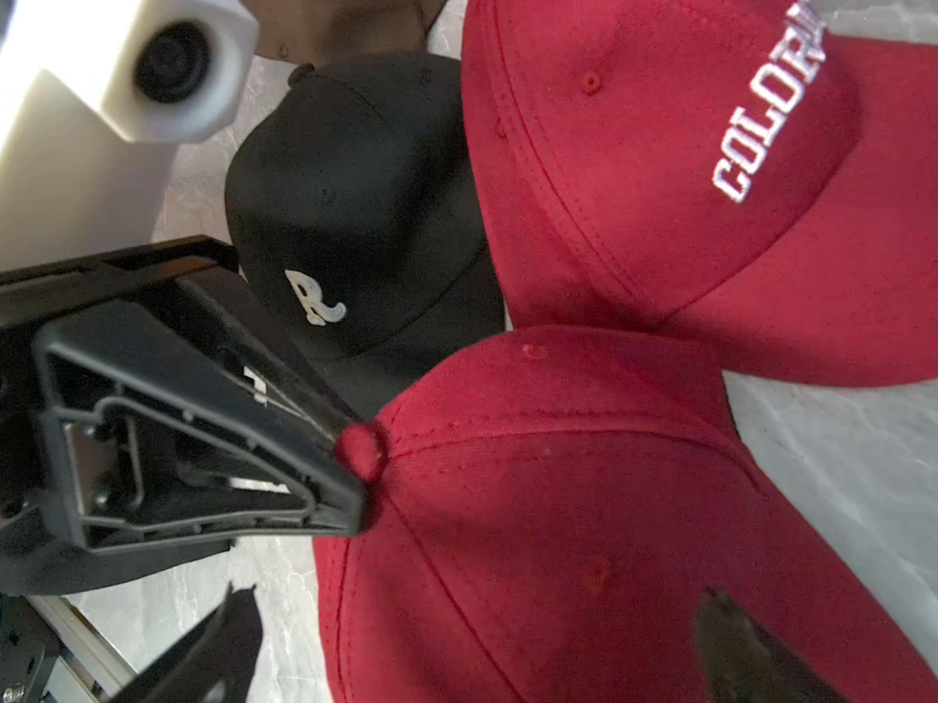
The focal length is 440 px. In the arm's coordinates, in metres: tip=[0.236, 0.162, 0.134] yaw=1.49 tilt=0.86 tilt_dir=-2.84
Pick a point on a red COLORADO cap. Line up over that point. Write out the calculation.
Red COLORADO cap: at (836, 203)
Spot straight below the gripper: (494, 606)
Gap right in the image ≈ 0.110 m
Gap up in the image ≈ 0.124 m
Image right, in the arm's axes = (cos(yaw), sin(yaw)) = (cos(1.49), sin(1.49)) = (0.081, 0.997)
Image up, in the arm's axes = (-sin(yaw), cos(yaw)) = (-0.997, 0.081)
Move = gap right × image right + gap up × image up = 0.110 × (0.081, 0.997) + 0.124 × (-0.997, 0.081) = (-0.115, 0.120) m
Target = tip + move = (0.236, 0.162) + (-0.115, 0.120) = (0.121, 0.282) m
Length of the move = √((-0.115)² + 0.120²) = 0.166 m
Already lined up (within 0.02 m)? 0.166 ≥ 0.02, so no
